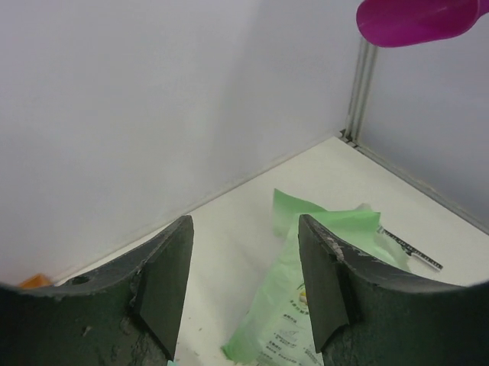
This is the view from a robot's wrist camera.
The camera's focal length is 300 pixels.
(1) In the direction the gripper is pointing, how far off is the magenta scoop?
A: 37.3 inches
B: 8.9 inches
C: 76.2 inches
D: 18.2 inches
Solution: B
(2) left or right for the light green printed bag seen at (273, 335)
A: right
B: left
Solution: A
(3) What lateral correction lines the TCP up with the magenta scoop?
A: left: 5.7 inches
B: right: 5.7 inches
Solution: B
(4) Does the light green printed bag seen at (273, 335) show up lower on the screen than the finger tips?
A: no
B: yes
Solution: B
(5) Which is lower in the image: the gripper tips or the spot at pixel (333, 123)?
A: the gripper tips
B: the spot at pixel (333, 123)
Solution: A
